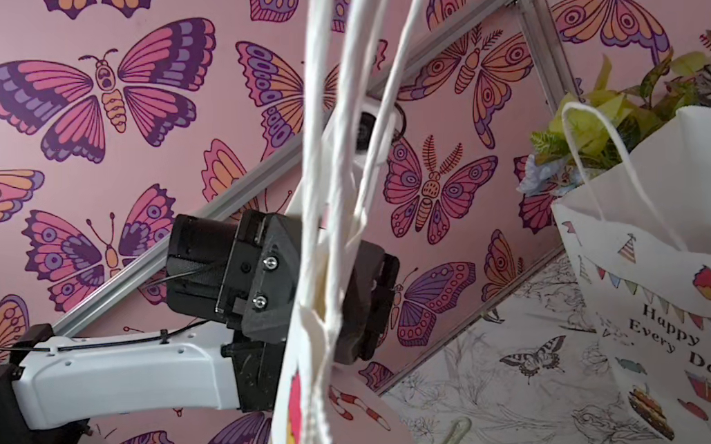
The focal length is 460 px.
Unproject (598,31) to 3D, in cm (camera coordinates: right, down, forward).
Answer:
(34.0, -24.7, 75.5)

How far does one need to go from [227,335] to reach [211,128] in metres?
0.407

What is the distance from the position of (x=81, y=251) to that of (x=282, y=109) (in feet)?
1.176

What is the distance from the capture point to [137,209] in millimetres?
666

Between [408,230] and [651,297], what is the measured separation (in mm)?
458

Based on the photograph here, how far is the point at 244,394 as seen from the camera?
0.349m

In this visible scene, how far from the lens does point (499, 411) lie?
2.053ft

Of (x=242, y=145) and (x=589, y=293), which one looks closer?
(x=589, y=293)

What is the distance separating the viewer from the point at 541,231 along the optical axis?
91.6 cm

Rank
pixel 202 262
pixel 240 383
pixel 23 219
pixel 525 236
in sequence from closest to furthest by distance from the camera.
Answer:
pixel 202 262, pixel 240 383, pixel 23 219, pixel 525 236

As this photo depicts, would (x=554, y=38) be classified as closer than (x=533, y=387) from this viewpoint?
No

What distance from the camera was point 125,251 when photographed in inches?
26.26

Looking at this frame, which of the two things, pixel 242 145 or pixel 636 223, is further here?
pixel 242 145

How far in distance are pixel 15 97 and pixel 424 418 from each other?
27.81 inches

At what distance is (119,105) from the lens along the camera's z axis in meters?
0.642

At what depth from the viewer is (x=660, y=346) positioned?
0.410m

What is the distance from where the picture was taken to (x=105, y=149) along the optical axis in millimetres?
642

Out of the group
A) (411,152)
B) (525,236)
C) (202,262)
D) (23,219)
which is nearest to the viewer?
(202,262)

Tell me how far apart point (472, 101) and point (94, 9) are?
0.579 meters

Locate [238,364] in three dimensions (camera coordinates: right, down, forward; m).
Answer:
(-0.092, 0.104, 0.343)

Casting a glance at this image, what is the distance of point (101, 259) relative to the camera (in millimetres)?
658

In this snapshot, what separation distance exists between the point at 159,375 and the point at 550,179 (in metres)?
0.481

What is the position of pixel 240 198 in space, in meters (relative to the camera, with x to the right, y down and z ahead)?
(-0.177, -0.031, 0.700)
